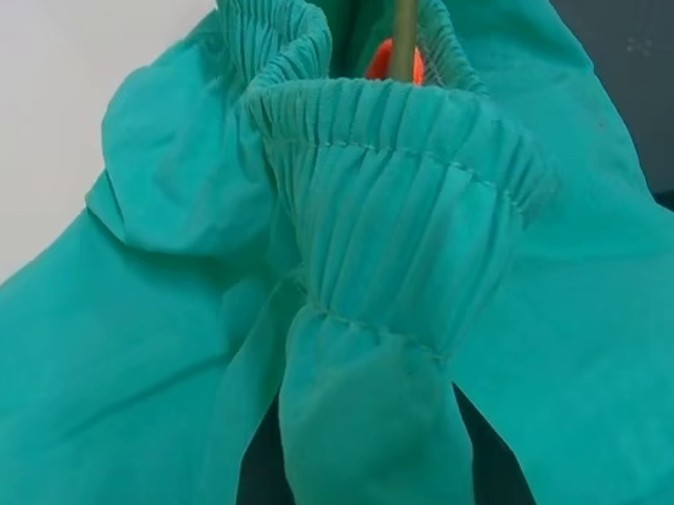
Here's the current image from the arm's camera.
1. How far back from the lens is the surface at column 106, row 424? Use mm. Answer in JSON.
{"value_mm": 138}
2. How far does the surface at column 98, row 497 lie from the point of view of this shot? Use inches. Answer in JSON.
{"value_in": 5.1}
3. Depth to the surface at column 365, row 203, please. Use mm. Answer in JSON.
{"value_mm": 64}
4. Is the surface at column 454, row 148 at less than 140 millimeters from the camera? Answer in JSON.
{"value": true}
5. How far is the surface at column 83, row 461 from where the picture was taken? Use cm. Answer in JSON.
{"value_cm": 13.5}
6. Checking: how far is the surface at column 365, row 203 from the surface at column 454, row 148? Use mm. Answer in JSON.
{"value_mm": 11}
